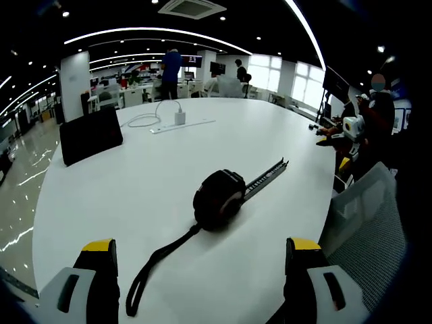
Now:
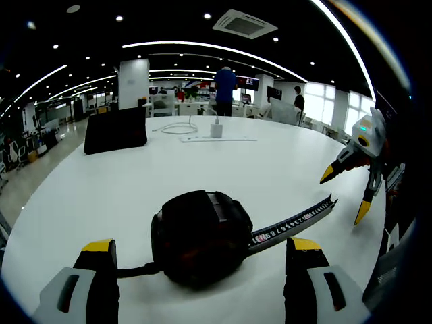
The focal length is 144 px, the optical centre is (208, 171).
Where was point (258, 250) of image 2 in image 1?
[247, 199]
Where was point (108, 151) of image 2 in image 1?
[88, 157]
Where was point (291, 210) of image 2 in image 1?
[257, 172]
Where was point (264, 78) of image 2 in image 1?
[207, 54]
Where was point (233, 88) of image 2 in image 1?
[178, 69]
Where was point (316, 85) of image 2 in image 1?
[261, 56]
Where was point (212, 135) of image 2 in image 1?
[176, 123]
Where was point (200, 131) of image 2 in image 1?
[164, 120]
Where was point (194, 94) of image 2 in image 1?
[137, 79]
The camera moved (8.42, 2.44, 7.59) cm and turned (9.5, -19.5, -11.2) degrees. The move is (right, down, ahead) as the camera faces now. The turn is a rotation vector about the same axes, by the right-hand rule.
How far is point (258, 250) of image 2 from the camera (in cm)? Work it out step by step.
Same point in image 1: (247, 199)
Lens distortion: too large to triangulate
Estimated depth ~ 14.5 cm
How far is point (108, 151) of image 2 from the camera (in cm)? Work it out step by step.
Same point in image 1: (88, 157)
Lens distortion: too large to triangulate
Estimated depth ~ 37.4 cm
